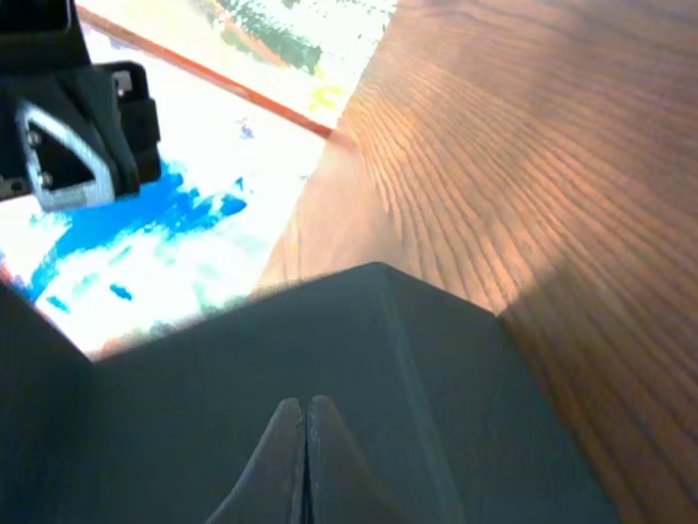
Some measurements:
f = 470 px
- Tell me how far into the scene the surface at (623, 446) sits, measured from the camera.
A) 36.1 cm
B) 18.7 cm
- B
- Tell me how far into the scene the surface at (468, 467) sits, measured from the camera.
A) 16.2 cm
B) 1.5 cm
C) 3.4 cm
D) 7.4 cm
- A
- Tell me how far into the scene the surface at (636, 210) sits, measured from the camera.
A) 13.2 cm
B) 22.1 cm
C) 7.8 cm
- B
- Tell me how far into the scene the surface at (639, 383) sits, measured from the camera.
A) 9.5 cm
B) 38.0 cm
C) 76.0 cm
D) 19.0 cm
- D
